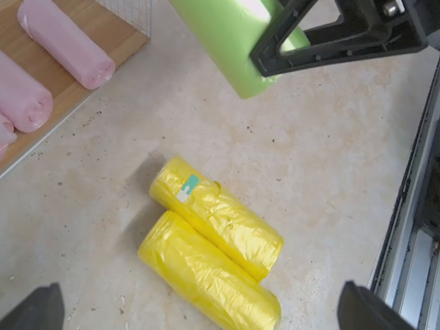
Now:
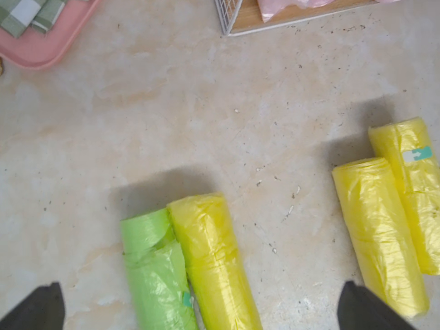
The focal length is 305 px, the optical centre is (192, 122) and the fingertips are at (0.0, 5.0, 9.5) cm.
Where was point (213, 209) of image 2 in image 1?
out of view
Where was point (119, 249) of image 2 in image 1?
out of view
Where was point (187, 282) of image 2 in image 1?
out of view
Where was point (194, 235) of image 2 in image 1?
out of view
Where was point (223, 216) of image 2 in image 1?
out of view
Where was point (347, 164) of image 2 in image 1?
[144, 239]
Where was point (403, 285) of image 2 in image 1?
[247, 311]
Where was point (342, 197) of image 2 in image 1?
[160, 274]
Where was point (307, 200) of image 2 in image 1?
[137, 301]
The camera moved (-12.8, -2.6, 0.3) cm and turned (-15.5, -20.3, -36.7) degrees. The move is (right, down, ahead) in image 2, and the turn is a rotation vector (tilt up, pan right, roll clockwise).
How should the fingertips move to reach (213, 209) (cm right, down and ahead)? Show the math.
Same point in image 1: out of view, so can't triangulate
Depth by eye ~ 27.1 cm
Right of the camera ~ 1.9 cm
Down from the camera ~ 7.1 cm
From the fingertips = (right, down, depth) - fingertips = (1.9, 7.1, 27.1) - (0.0, 5.0, 9.5) = (1.9, 2.1, 17.6) cm
Between the fingers? no
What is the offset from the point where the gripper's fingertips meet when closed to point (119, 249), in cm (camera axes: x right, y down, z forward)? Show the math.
Same point in image 1: out of view, so can't triangulate
Depth by eye ~ 30.1 cm
Right of the camera ~ -7.2 cm
Down from the camera ~ 11.6 cm
From the fingertips = (right, down, depth) - fingertips = (-7.2, 11.6, 30.1) - (0.0, 5.0, 9.5) = (-7.2, 6.6, 20.6) cm
Between the fingers? no
